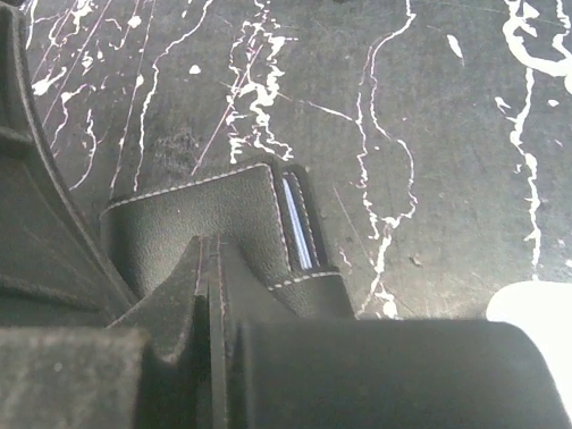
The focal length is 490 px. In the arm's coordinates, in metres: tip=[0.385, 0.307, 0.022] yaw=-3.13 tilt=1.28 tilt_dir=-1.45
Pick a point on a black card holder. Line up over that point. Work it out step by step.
Black card holder: at (247, 207)
Going straight down, the gripper lands at: (228, 259)
Gap right in the picture ≈ 0.012 m
Gap up in the picture ≈ 0.010 m
Picture right, in the arm's axes = (cos(yaw), sin(yaw)) = (cos(-3.13), sin(-3.13)) = (-1.000, -0.012)
Picture up, in the arm's axes = (-sin(yaw), cos(yaw)) = (0.012, -1.000)
Move = gap right · picture right + gap up · picture up = 0.012 · (-1.000, -0.012) + 0.010 · (0.012, -1.000) = (-0.012, -0.010) m
New position = tip + move = (0.385, 0.307) + (-0.012, -0.010) = (0.373, 0.297) m
Length of the move = √((-0.012)² + (-0.010)²) = 0.016 m
Lined up already (within 0.02 m)? 0.016 < 0.02, so yes
